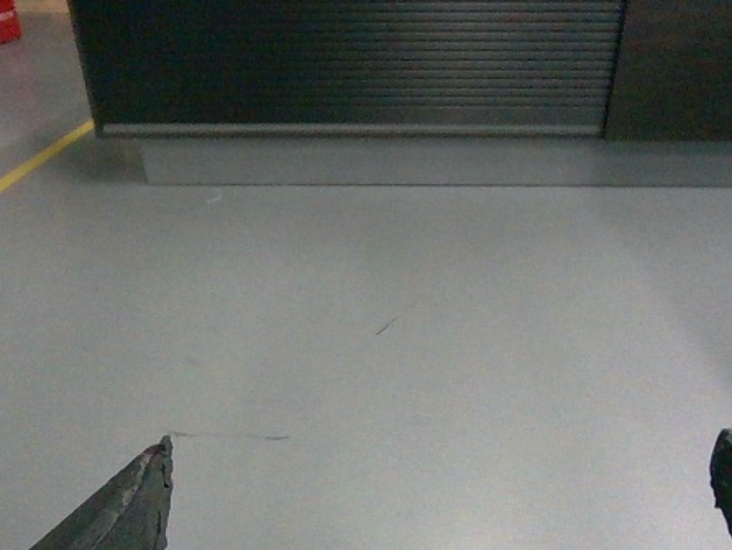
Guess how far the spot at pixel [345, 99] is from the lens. About 172.3 centimeters from the camera.
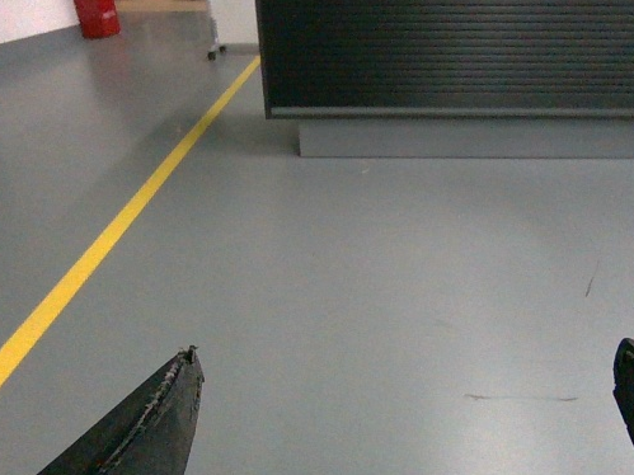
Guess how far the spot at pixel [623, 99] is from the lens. About 151.2 centimeters from the camera.
